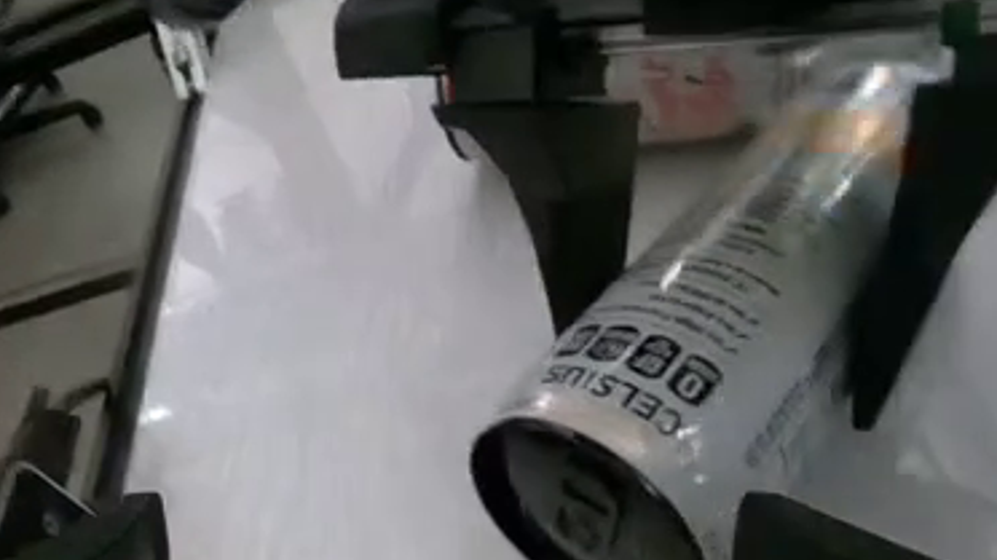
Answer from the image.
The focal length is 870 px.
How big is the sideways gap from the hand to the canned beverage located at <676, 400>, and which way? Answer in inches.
right by 1.8 inches
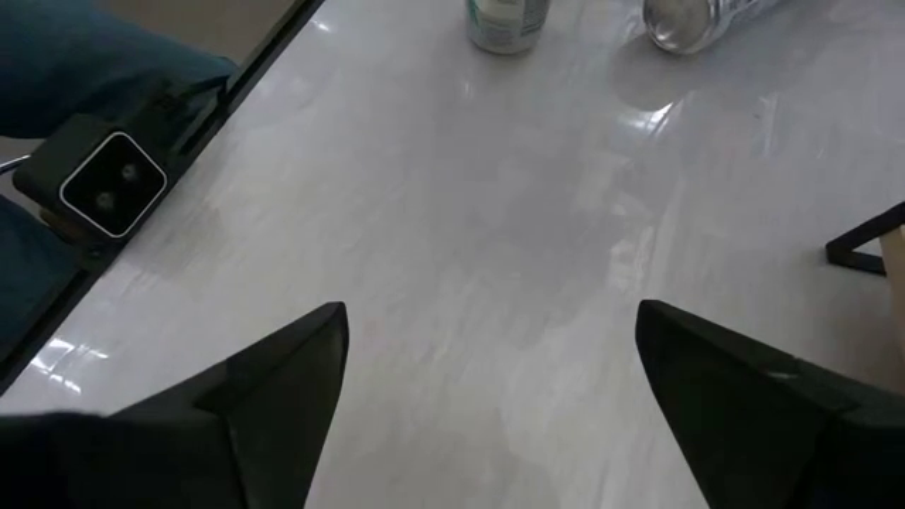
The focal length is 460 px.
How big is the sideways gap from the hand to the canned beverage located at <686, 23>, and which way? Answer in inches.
right by 5.6 inches
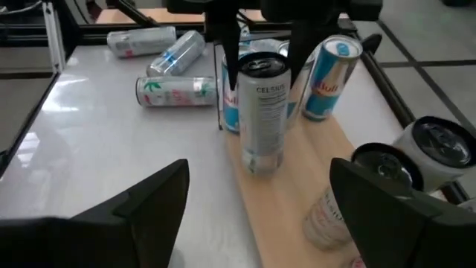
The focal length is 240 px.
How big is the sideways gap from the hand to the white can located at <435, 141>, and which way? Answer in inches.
right by 6.4 inches
